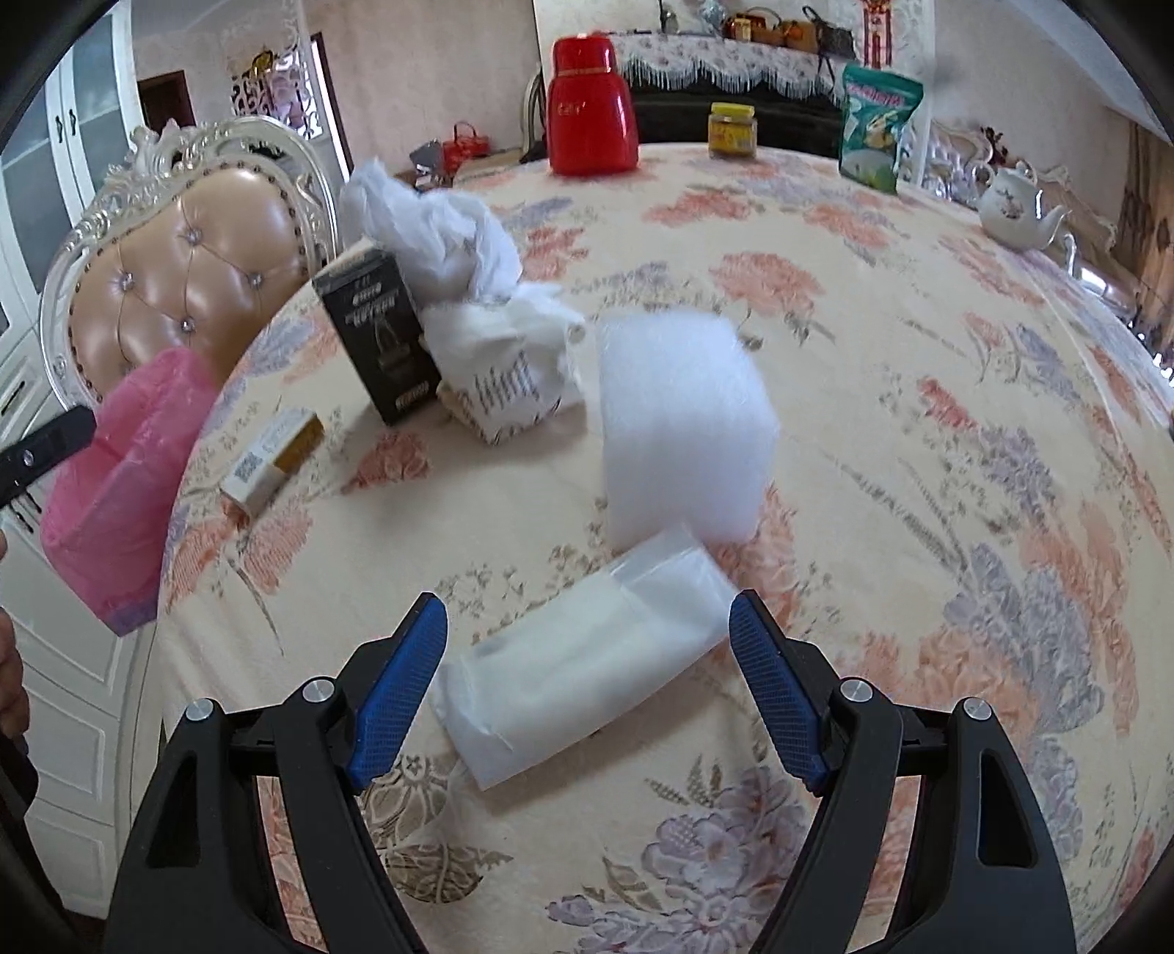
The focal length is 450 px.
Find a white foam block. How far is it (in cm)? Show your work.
Location: (690, 425)
Endpoints: (604, 432), (778, 423)
Span in pixels = √((778 − 604)² + (432 − 423)²) = 174 px
Real span ≈ 5.1 cm
Depth = focal length × real span / span in pixels = 450 × 5.1 / 174 = 13.2 cm
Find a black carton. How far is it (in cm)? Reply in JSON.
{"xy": [365, 296], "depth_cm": 17.3}
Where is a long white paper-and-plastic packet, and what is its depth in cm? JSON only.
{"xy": [580, 660], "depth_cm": 11.6}
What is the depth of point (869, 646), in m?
0.130
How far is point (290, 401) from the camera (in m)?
0.256
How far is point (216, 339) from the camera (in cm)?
45.0
